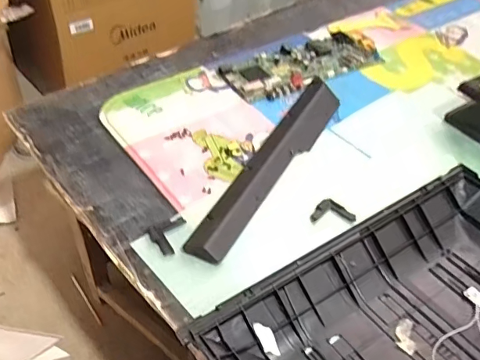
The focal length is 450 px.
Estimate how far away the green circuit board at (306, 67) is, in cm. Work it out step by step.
Endpoints: (232, 88), (370, 40)
Physical size ≈ 24.6 cm
Size in pixels = sqrt((370 - 232)^2 + (88 - 40)^2) = 146 px
Depth = focal length * physical size / size in pixels = 450 * 24.6 / 146 = 75.8 cm
